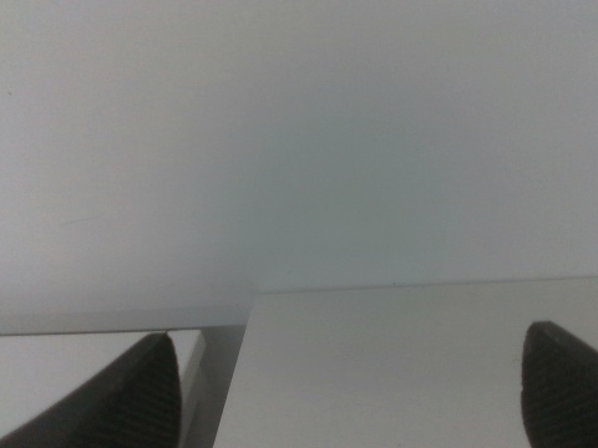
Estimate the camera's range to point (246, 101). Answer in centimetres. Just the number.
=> 56.1
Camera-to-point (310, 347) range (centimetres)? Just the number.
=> 60.6
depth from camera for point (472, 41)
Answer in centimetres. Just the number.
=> 50.0
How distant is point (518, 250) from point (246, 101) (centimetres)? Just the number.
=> 33.4
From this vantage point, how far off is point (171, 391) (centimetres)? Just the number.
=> 11.4
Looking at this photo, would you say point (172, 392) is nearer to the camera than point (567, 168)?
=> yep
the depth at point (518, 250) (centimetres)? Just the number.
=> 60.9
